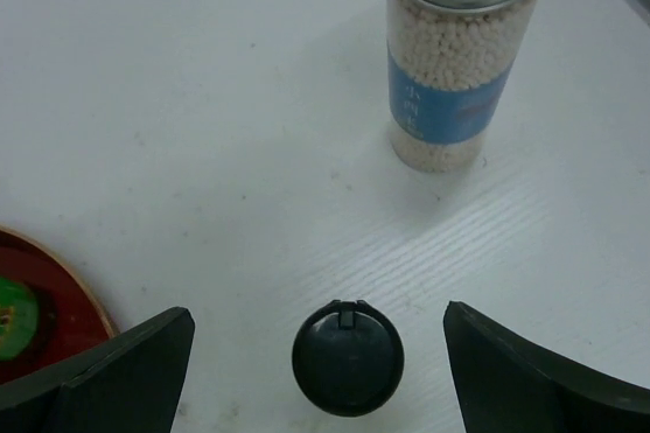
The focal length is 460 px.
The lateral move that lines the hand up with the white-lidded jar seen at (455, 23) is 5.1 centimetres right.
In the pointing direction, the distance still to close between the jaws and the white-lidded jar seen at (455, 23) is 9.0 centimetres.
